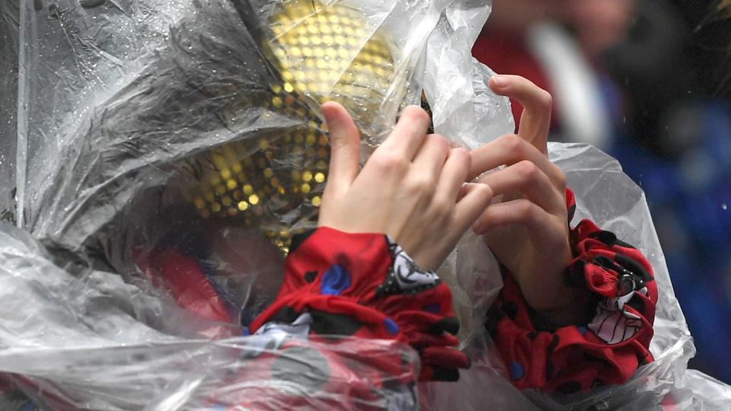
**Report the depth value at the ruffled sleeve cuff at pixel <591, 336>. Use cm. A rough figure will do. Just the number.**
84

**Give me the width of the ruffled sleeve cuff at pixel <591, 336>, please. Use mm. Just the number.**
125

